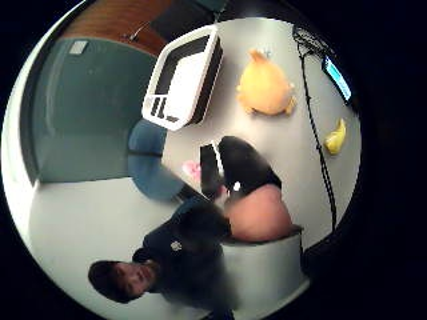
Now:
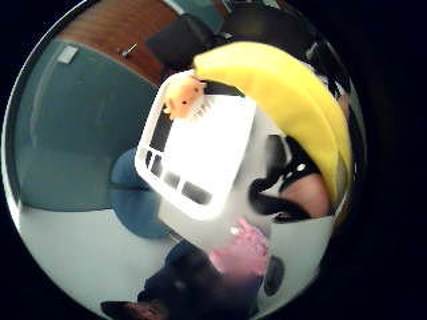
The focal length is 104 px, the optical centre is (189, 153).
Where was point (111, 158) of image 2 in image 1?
[127, 130]
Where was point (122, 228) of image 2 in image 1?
[137, 193]
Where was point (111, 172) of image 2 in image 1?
[128, 142]
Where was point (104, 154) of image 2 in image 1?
[122, 125]
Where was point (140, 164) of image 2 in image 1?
[147, 112]
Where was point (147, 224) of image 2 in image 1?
[159, 186]
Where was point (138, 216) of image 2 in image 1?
[152, 180]
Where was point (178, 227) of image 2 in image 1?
[175, 167]
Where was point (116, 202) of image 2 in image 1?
[133, 169]
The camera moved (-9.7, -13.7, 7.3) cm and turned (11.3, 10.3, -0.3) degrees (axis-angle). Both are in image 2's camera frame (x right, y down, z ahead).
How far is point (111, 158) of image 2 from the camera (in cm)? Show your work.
Same point in image 1: (127, 130)
Lens distortion: too large to triangulate
Depth ≈ 90.2 cm
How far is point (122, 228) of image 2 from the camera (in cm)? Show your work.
Same point in image 1: (137, 193)
Lens distortion: too large to triangulate
Depth ≈ 89.3 cm
